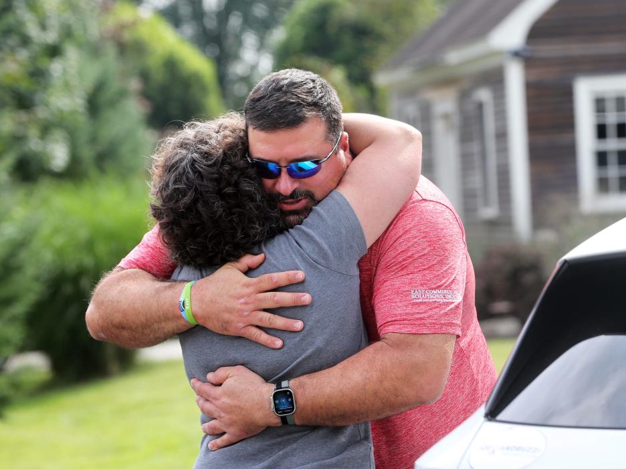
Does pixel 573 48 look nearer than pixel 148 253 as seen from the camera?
No

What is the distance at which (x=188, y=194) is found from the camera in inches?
99.0

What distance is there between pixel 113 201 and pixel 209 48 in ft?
165

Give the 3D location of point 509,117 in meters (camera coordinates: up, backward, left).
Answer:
(1.96, -15.38, -3.30)

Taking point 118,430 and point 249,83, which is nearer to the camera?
point 118,430

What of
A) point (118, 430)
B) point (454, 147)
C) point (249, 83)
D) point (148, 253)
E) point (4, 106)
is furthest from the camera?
point (249, 83)

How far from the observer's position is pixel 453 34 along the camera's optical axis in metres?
18.6

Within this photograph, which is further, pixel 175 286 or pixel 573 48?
pixel 573 48

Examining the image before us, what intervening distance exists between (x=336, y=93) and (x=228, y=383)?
920 millimetres

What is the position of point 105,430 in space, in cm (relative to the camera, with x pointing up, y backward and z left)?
(-200, -934, 212)

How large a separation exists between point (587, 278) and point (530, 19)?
14.0 m

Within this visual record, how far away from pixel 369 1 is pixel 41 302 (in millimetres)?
27850

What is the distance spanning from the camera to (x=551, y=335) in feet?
7.34

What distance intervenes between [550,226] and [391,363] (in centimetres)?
1281

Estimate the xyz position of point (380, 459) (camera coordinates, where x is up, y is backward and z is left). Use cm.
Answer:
(-68, -276, -20)

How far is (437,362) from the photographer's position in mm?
2440

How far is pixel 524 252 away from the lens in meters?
13.6

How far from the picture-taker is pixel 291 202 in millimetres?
2674

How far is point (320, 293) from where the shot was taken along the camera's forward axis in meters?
2.48

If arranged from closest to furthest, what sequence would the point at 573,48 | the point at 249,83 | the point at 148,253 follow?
the point at 148,253 < the point at 573,48 < the point at 249,83

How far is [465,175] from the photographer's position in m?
18.4

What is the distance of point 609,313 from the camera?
87.1 inches

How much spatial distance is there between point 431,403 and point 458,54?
48.8ft
